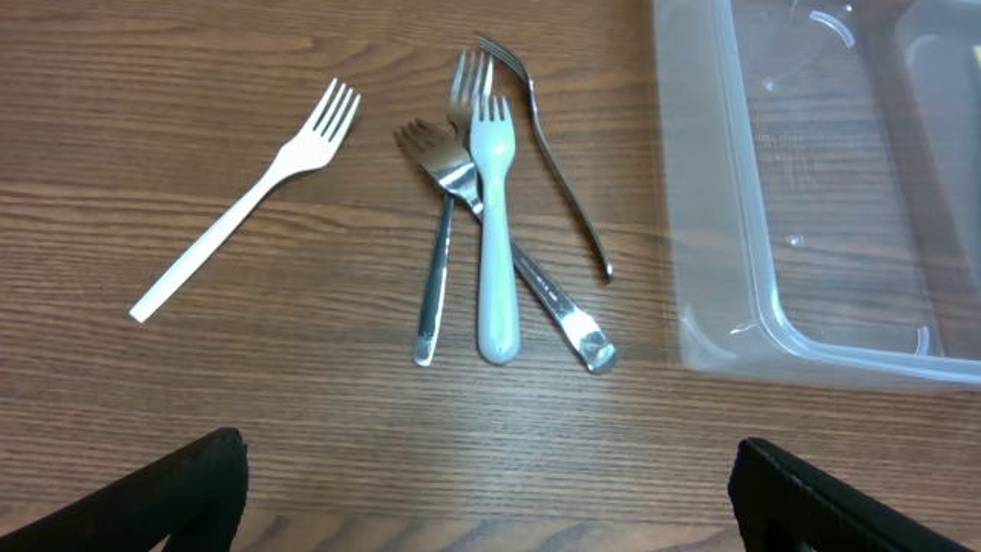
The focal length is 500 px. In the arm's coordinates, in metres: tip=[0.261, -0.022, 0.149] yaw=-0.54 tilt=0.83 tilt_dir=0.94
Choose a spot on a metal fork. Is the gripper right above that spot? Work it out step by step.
Metal fork: pixel (488, 45)
Spot straight below the gripper: (455, 462)
Error right in the image: about 0.013 m
Error up in the image: about 0.263 m
Image right, in the arm's axes = (cos(yaw), sin(yaw)) = (cos(-0.54), sin(-0.54)) = (0.858, -0.514)
Image up, in the arm's axes = (-sin(yaw), cos(yaw)) = (0.514, 0.858)
Move = error right * image right + error up * image up = 0.013 * (0.858, -0.514) + 0.263 * (0.514, 0.858) = (0.146, 0.219) m
Goal = tip + move = (0.261, -0.022) + (0.146, 0.219) = (0.407, 0.197) m
Length of the move = sqrt(0.146^2 + 0.219^2) = 0.263 m
Lined up (within 0.02 m)? 0.263 >= 0.02, so no
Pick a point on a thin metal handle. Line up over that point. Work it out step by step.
Thin metal handle: pixel (431, 313)
Spot straight below the gripper: (455, 462)
Error right in the image: about -0.016 m
Error up in the image: about 0.075 m
Image right, in the arm's axes = (cos(yaw), sin(yaw)) = (cos(-0.54), sin(-0.54)) = (0.858, -0.514)
Image up, in the arm's axes = (-sin(yaw), cos(yaw)) = (0.514, 0.858)
Move = error right * image right + error up * image up = -0.016 * (0.858, -0.514) + 0.075 * (0.514, 0.858) = (0.025, 0.073) m
Goal = tip + move = (0.261, -0.022) + (0.025, 0.073) = (0.286, 0.051) m
Length of the move = sqrt(0.025^2 + 0.073^2) = 0.077 m
Already lined up (within 0.02 m)? 0.077 >= 0.02, so no
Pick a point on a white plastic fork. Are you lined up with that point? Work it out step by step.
White plastic fork: pixel (492, 128)
Spot straight below the gripper: (455, 462)
Error right in the image: about 0.014 m
Error up in the image: about 0.180 m
Image right, in the arm's axes = (cos(yaw), sin(yaw)) = (cos(-0.54), sin(-0.54)) = (0.858, -0.514)
Image up, in the arm's axes = (-sin(yaw), cos(yaw)) = (0.514, 0.858)
Move = error right * image right + error up * image up = 0.014 * (0.858, -0.514) + 0.180 * (0.514, 0.858) = (0.105, 0.147) m
Goal = tip + move = (0.261, -0.022) + (0.105, 0.147) = (0.366, 0.125) m
Length of the move = sqrt(0.105^2 + 0.147^2) = 0.181 m
Lined up (within 0.02 m)? 0.181 >= 0.02, so no
